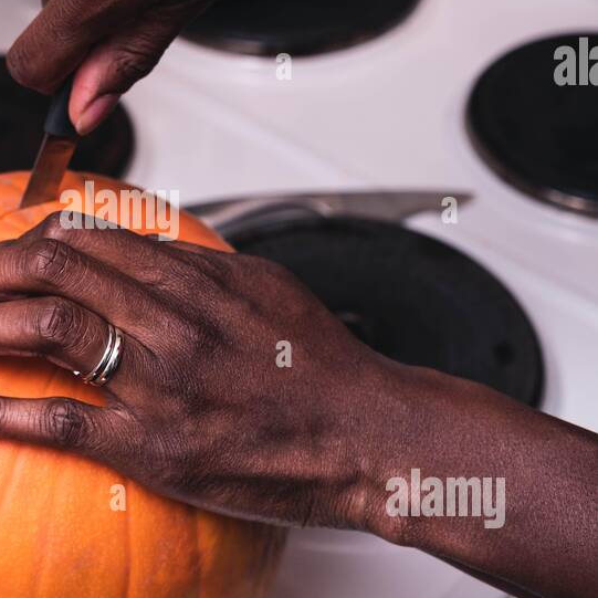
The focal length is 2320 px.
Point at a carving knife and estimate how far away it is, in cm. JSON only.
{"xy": [52, 153], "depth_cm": 101.0}
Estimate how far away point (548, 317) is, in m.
1.243
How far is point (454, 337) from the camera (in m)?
1.208
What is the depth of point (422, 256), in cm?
125.2
